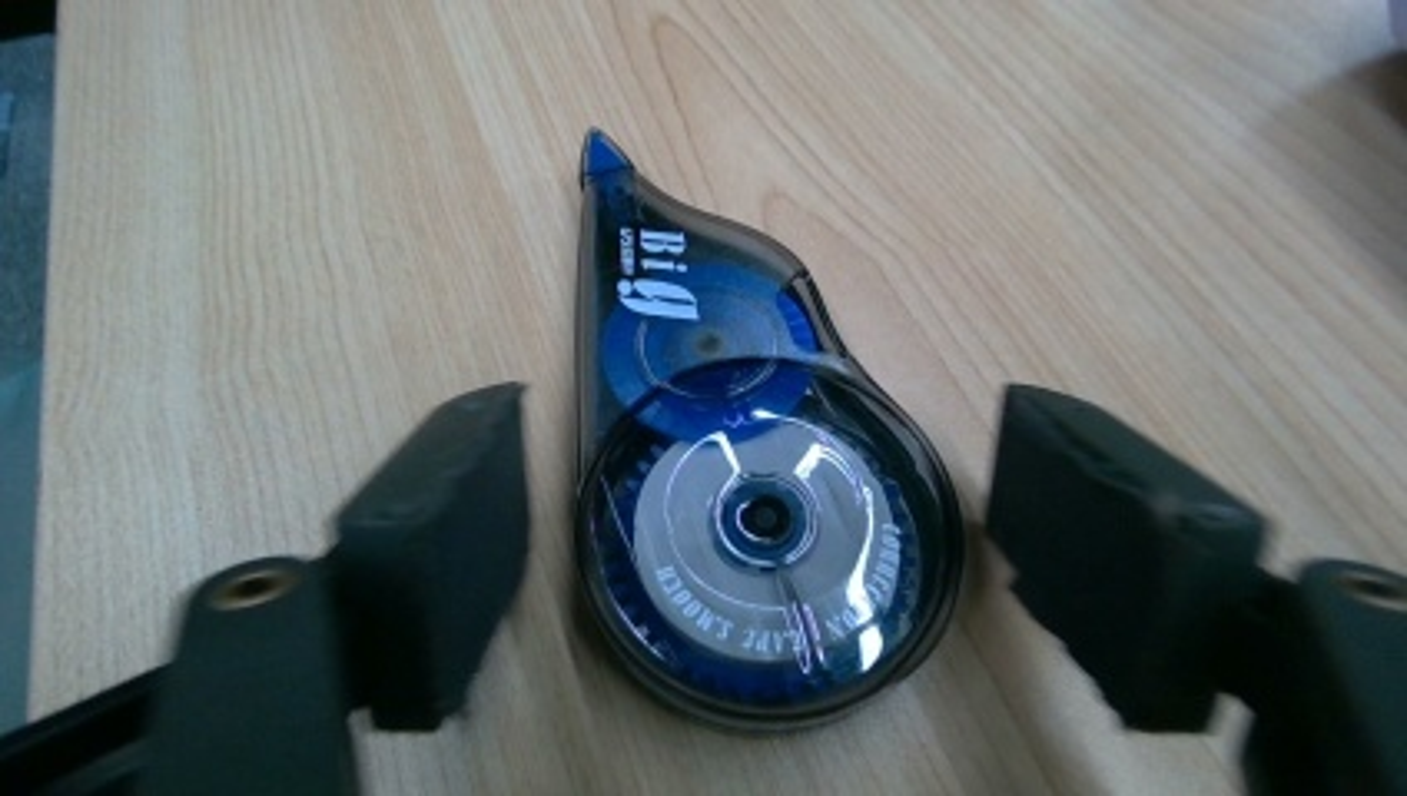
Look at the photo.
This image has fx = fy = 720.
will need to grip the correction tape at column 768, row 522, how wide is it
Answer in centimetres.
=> Close to 4.7 cm.
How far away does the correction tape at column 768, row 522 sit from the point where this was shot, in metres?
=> Roughly 0.092 m from the viewpoint.
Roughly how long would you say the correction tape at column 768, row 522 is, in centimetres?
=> Approximately 7.0 cm.
